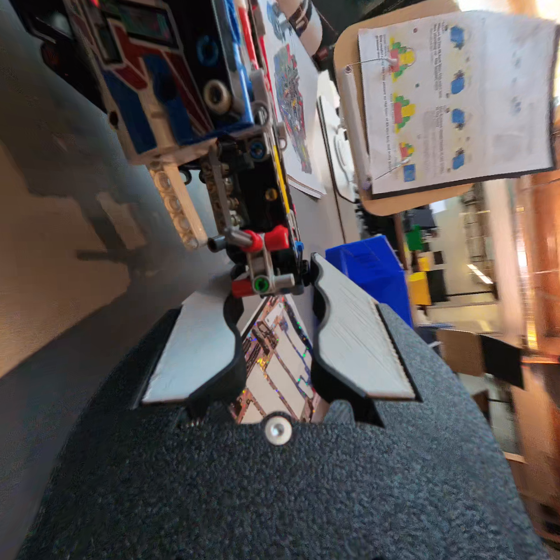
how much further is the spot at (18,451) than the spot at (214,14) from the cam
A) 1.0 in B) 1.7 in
A)
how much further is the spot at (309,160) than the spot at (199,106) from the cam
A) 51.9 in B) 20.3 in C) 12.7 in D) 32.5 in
C)
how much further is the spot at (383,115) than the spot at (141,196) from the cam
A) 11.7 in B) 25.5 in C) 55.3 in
A)
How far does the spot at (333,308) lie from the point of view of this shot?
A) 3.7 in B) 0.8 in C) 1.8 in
A)
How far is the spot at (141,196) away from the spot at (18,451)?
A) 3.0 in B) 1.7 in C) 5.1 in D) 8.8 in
C)
